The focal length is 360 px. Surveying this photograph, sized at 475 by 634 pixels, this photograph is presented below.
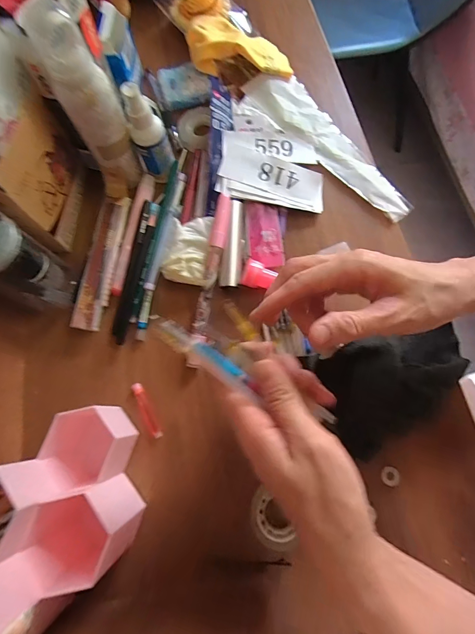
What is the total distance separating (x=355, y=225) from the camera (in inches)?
14.49

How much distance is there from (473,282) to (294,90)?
1.059ft

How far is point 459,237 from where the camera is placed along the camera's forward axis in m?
1.216

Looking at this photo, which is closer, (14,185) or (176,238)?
(14,185)

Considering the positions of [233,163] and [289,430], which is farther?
[233,163]

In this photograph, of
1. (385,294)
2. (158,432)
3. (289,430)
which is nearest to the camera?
(289,430)

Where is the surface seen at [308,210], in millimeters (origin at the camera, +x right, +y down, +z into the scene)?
(77, -116, 371)

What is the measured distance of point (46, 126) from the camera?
31.7 cm

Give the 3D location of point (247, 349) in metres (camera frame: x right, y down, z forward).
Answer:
(0.007, 0.019, 0.237)

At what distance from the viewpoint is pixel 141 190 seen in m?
0.378

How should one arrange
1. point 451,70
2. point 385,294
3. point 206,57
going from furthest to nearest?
1. point 451,70
2. point 206,57
3. point 385,294

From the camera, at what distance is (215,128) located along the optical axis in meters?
0.384

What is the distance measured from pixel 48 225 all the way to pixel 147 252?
9.7 cm

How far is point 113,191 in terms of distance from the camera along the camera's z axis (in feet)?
1.248

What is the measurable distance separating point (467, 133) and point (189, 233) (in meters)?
1.057

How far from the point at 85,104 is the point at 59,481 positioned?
0.301 metres

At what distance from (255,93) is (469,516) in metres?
0.480

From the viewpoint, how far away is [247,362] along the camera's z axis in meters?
0.236

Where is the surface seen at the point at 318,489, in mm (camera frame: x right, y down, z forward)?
(43, 89, 201)

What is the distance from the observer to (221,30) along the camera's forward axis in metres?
0.414

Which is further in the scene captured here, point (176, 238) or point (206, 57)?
point (206, 57)

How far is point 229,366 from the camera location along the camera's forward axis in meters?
0.225

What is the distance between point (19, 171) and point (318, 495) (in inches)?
12.80
